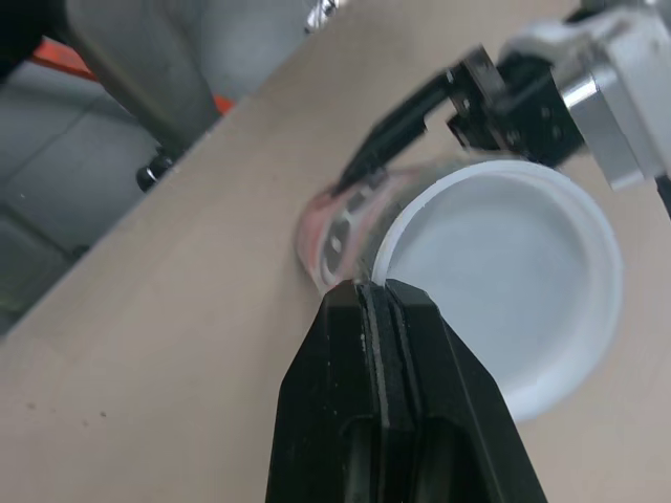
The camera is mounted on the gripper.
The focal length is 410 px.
**the white lid at (503, 272) or the surface at (545, 133) nearer to camera**
The white lid at (503, 272).

**The surface at (251, 160) is how far from the camera? (Unit: cm)**
23.5 cm.

**Report the depth difference of the surface at (164, 198) with respect to the surface at (591, 90). (Unit: cm)**
9.6 cm.

**Please tell me the depth of the surface at (128, 226) as seen from the camera. (Unit: cm)**
21.1 cm.

**If I'm looking through this camera, how far away is the surface at (376, 42)? (Unit: cm)**
26.6 cm.

**Distance from camera to the surface at (224, 296): does it exceed 10 cm? True or false?**
True.

